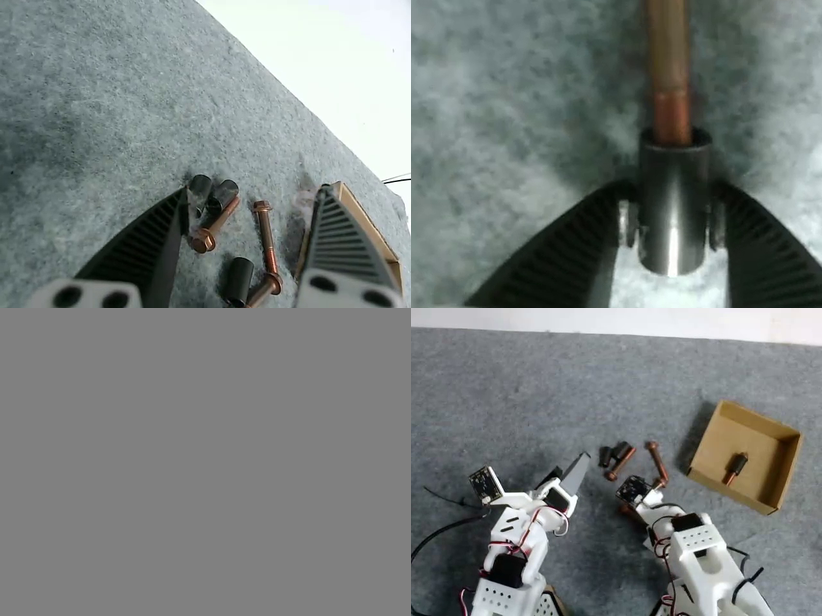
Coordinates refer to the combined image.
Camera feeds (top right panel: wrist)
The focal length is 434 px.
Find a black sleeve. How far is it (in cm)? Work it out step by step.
Pixel: (675, 164)
Opposite edges: (639, 202), (710, 202)
Apparent size = 710 − 639 = 71 px
Physical size ≈ 1.8 cm
Distance = focal length × physical size / apparent size = 434 × 1.8 / 71 = 11.0 cm
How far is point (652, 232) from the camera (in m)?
0.109
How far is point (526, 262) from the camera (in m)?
0.084
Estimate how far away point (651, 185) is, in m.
0.106
